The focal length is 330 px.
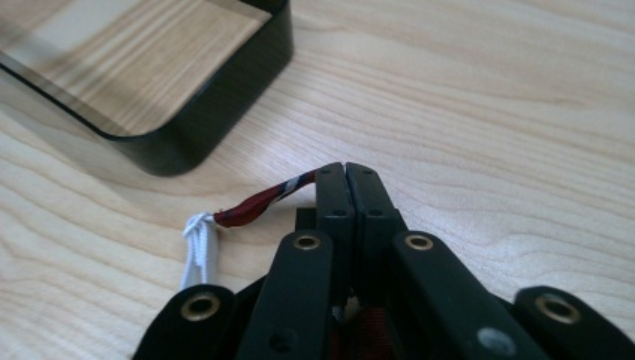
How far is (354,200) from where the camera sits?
0.089 meters

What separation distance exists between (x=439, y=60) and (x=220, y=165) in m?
0.112

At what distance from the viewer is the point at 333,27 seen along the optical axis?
0.167 meters

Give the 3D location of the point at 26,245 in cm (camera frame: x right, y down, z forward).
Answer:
(-11.2, 2.5, 12.4)

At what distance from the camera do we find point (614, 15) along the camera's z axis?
0.529 feet

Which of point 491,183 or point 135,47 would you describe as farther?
point 135,47

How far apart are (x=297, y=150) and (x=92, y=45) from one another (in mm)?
118

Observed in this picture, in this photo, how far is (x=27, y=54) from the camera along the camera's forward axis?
0.158 m

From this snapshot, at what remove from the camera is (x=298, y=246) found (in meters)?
0.073

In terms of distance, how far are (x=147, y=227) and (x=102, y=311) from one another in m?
0.032

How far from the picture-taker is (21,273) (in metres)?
0.120

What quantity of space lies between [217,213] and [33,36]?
142 mm

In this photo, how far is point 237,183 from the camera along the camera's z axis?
0.429 feet

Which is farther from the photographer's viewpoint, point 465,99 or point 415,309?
point 465,99

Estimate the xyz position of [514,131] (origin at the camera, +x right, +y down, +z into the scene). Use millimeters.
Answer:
(83, -21, 135)

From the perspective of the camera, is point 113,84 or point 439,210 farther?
point 113,84

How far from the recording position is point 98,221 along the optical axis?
127mm
